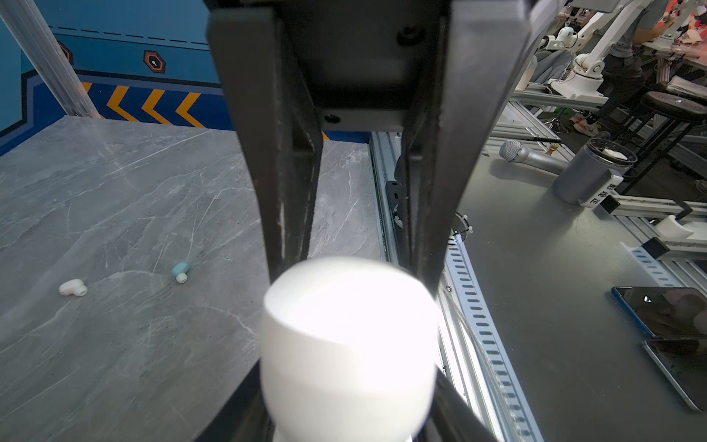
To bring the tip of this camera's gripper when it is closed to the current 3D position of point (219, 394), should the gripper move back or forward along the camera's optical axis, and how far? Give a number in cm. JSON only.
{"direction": "forward", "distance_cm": 16.8}

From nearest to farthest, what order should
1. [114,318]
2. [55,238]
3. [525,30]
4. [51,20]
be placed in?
[525,30]
[114,318]
[55,238]
[51,20]

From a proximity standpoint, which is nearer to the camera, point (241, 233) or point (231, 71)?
point (231, 71)

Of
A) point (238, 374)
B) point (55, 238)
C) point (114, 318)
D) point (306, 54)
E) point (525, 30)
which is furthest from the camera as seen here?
point (55, 238)

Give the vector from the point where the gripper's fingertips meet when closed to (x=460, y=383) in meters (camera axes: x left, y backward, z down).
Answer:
(-0.138, -0.198, 0.134)

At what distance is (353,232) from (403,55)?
14.11 inches

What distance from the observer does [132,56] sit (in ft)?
1.805

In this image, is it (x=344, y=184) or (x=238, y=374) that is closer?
(x=238, y=374)

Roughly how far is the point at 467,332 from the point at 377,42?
35.9cm

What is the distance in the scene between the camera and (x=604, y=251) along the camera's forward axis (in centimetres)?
45.8

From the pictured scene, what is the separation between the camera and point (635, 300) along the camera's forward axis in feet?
1.264

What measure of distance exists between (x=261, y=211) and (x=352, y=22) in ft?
0.178

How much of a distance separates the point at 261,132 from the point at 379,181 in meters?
0.470

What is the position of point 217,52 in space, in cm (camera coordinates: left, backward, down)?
(3.3, -6.3, -3.9)

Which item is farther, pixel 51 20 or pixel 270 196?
pixel 51 20

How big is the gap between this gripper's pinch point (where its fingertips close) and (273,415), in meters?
0.046

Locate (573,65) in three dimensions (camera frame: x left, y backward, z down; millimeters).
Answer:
(-868, -938, -534)

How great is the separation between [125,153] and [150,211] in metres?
0.190

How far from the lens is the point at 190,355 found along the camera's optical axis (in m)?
0.282

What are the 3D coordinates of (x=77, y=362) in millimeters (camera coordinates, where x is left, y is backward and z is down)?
(288, -266, 148)

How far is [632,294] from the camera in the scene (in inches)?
15.44

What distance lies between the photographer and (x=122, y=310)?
0.306 meters

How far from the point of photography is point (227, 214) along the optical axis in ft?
1.389

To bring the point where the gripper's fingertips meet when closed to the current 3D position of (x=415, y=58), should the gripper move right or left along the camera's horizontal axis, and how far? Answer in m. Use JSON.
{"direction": "right", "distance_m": 0.023}

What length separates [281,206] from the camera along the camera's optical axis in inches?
2.83

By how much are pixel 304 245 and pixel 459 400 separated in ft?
0.215

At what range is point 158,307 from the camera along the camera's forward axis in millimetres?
312
